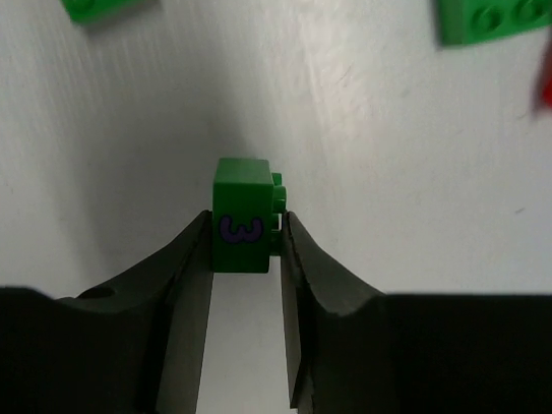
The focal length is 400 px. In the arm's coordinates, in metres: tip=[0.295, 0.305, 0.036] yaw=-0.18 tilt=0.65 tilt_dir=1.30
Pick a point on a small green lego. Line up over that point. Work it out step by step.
Small green lego: pixel (242, 215)
Where the gripper would land: (248, 220)
Offset right in the picture ≈ -0.003 m
Offset up in the picture ≈ 0.010 m
Picture right, in the arm's axes = (cos(yaw), sin(yaw)) = (cos(-0.18), sin(-0.18)) = (0.984, -0.179)
Picture up, in the arm's axes = (-sin(yaw), cos(yaw)) = (0.179, 0.984)
Move = offset right × picture right + offset up × picture up = -0.003 × (0.984, -0.179) + 0.010 × (0.179, 0.984) = (-0.001, 0.010) m
Goal = tip + move = (0.295, 0.305) + (-0.001, 0.010) = (0.294, 0.315) m
Distance to move = √((-0.001)² + 0.010²) = 0.010 m
Lined up before the move (within 0.02 m)? 0.010 < 0.02, so yes
